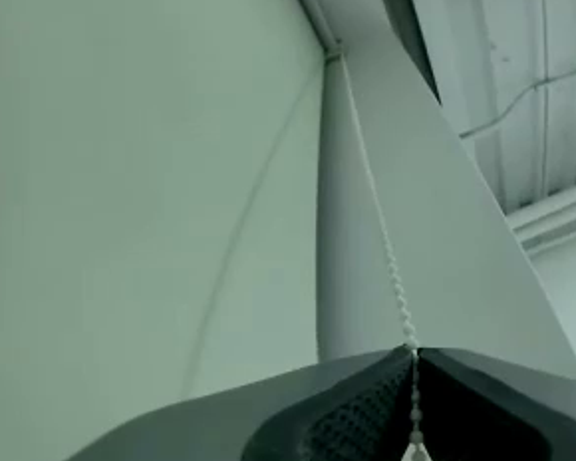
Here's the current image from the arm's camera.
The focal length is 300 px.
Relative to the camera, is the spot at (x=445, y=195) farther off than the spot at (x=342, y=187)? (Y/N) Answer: N
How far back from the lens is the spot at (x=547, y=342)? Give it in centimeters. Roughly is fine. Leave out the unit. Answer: 17
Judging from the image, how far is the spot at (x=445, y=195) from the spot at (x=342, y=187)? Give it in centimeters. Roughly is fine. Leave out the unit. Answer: 15
